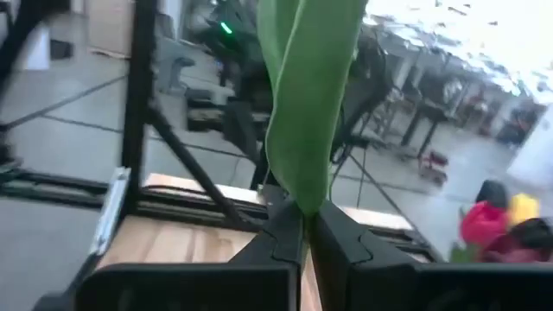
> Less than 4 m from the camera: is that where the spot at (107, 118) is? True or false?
True
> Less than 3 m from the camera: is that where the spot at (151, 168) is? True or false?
True
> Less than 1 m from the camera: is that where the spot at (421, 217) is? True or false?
False
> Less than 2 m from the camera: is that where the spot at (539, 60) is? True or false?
False
